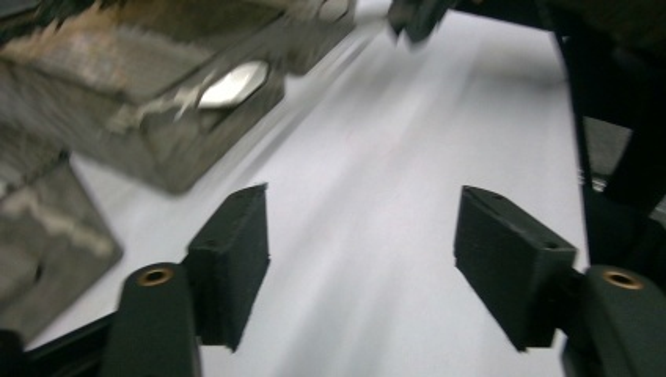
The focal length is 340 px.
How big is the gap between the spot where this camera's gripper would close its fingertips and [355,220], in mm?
117

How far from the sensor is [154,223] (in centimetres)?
21.6

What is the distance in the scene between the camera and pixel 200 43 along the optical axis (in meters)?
0.347

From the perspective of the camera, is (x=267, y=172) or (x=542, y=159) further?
(x=542, y=159)

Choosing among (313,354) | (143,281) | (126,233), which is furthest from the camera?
(126,233)

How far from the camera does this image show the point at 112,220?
21.5cm

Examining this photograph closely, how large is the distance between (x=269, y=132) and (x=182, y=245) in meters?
0.119

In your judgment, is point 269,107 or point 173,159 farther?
point 269,107

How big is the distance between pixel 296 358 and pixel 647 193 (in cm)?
49.6

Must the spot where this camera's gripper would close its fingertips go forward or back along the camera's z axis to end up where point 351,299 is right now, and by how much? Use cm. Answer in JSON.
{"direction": "forward", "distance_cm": 7.8}

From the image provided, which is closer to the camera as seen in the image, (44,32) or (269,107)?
(269,107)

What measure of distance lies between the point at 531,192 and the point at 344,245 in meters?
0.156

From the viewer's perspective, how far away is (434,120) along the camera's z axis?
315 mm

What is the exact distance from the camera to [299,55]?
1.074ft

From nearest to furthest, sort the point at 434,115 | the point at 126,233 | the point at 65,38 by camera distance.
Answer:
the point at 126,233 → the point at 434,115 → the point at 65,38

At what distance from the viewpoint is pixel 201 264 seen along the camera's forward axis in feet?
0.220

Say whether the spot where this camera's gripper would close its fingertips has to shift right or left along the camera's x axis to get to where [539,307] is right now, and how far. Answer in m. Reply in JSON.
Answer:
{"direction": "right", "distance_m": 0.033}

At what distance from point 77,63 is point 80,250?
0.254 metres

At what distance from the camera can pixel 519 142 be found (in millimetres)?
302

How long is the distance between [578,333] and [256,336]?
0.147 m

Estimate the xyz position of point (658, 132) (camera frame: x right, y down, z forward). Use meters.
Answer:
(0.370, -0.064, 0.385)

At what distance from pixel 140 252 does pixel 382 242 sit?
0.483ft

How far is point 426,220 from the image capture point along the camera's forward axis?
9.23 inches

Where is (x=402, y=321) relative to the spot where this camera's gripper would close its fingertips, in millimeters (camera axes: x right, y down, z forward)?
(28, 65, 71)

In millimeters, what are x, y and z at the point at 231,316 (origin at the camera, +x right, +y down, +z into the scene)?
(-21, 26, 70)

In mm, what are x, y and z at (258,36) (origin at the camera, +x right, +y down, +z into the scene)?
(-54, -109, 244)

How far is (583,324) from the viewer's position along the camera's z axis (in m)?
0.063
